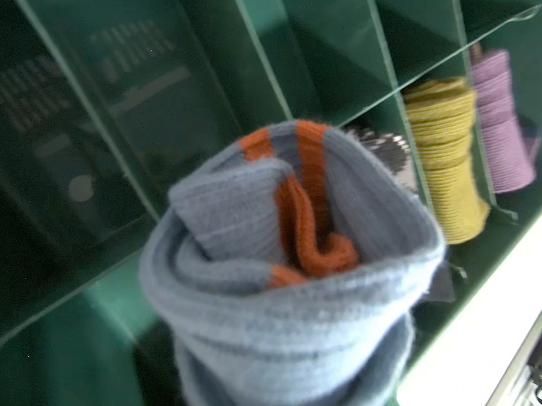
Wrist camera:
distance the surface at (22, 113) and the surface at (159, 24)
About 7.7 centimetres.

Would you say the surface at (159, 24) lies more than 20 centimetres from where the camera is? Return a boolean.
False

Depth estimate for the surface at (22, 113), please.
It's 12.8 centimetres away.

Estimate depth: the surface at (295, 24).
The depth is 16.0 centimetres.

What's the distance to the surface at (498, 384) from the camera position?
Close to 34.6 centimetres.

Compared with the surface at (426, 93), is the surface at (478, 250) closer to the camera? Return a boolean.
False

